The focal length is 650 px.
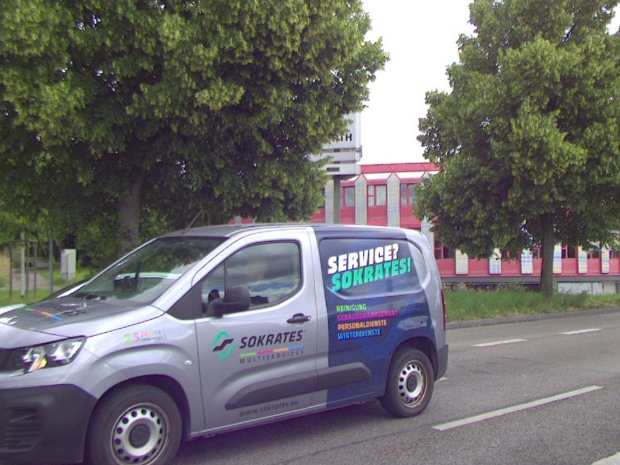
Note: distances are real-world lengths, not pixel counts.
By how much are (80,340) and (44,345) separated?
0.23 m

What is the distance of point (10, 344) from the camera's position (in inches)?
169

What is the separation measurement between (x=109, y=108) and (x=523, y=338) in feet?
28.3

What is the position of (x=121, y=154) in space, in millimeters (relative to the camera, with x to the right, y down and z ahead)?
(-3779, -1500, 13071)

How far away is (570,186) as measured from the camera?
1934cm

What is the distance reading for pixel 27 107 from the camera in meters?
10.8

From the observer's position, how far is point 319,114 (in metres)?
13.2

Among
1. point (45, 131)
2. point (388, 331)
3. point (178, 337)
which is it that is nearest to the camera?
point (178, 337)

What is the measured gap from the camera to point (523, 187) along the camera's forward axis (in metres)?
19.1

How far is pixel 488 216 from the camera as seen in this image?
67.6 feet

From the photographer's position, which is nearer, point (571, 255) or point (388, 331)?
point (388, 331)

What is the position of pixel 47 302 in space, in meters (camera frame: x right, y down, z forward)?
(-1.98, 0.51, 4.89)

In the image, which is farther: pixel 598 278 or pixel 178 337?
pixel 598 278

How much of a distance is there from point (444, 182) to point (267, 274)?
53.7 ft

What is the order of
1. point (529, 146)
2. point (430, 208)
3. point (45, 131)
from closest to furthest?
point (45, 131)
point (529, 146)
point (430, 208)

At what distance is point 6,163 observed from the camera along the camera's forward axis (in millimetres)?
12831

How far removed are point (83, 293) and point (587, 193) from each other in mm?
18511

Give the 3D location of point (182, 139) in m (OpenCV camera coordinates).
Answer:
(-2.52, -1.77, 12.87)

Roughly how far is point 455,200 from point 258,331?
1698cm

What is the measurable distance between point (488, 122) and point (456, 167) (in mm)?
2516

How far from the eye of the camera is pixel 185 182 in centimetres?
1298

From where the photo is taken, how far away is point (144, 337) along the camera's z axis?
14.3ft
